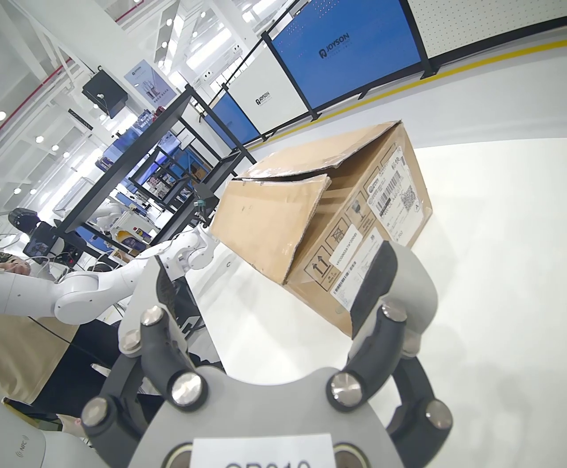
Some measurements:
> What depth would a depth sensor at the camera report for pixel (252,109) (cm)? Round it. Digits only.
366
> Quick one: how much further out is pixel (465,90) than pixel (89,202) (cm)? Round it. Digits only.
62
> Say the depth of pixel (296,99). Use cm. Round it. Digits only.
294
> distance pixel (145,132) and pixel (252,109)
Use cm. Round it. Digits only.
332
> Checking: how far is pixel (345,346) from my camera right now (cm)? Round it. Digits only.
30
